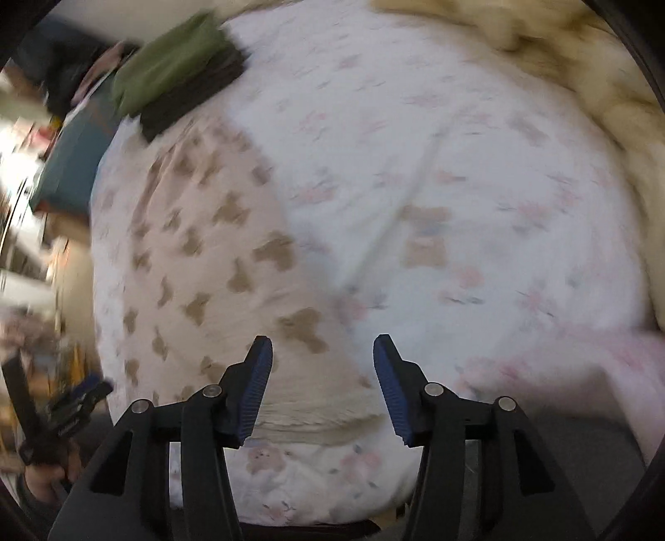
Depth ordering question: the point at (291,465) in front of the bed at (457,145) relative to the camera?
yes
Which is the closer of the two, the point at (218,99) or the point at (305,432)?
the point at (305,432)
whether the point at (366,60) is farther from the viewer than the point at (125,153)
no
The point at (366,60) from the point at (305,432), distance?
53.7 centimetres
